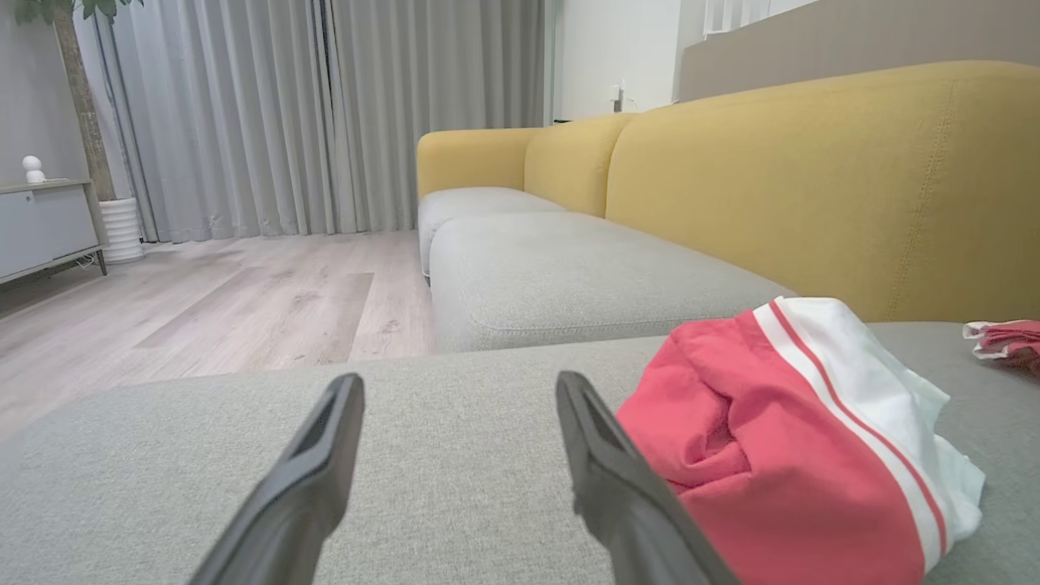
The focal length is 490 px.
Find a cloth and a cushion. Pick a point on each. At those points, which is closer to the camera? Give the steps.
Cloth: at (776, 416), depth ≈ 21.9 cm
Cushion: at (544, 278), depth ≈ 79.0 cm
Depths: 21.9 < 79.0
Closer to the camera: cloth
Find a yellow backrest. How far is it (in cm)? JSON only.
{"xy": [884, 187], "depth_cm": 65.8}
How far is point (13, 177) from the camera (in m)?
2.328
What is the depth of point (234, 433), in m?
0.353
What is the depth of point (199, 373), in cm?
136.6
